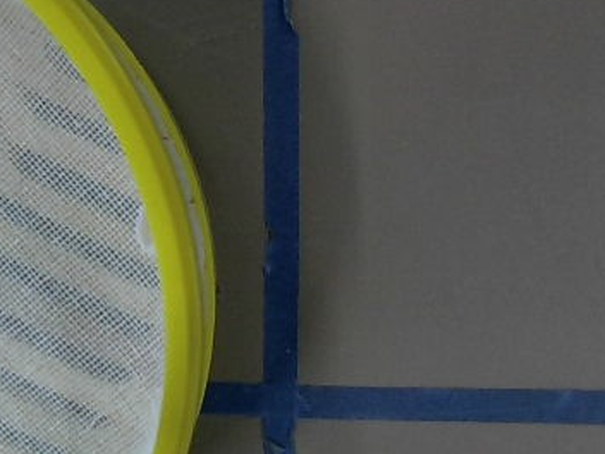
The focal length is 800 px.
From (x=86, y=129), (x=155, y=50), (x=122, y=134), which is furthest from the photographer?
(x=155, y=50)

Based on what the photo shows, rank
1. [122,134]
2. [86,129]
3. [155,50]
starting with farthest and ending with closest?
[155,50], [86,129], [122,134]

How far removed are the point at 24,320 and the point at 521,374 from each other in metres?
0.138

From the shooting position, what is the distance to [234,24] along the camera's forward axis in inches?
8.68

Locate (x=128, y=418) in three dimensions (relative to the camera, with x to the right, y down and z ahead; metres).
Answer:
(-0.045, 0.050, 0.203)

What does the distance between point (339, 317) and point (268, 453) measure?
0.046 meters

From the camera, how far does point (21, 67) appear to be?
0.193m

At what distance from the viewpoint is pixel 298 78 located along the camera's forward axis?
8.77 inches

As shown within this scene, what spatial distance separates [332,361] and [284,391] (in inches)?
0.65

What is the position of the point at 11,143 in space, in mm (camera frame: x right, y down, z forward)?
(-74, -21, 196)

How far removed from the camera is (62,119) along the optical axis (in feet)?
0.641

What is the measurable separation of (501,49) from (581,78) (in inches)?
0.90

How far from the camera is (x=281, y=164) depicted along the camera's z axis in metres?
0.225

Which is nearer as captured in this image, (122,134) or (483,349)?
(122,134)

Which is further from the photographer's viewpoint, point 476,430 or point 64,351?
point 476,430

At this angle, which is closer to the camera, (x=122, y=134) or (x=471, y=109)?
(x=122, y=134)

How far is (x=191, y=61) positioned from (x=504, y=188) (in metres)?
0.093

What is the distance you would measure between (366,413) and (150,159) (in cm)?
11.1

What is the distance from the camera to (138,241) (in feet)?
0.653

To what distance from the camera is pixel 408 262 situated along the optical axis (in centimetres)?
23.0

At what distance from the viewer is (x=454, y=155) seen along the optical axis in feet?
0.744

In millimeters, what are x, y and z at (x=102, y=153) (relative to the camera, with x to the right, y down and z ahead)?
(-50, -18, 197)

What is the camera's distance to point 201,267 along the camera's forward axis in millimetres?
180
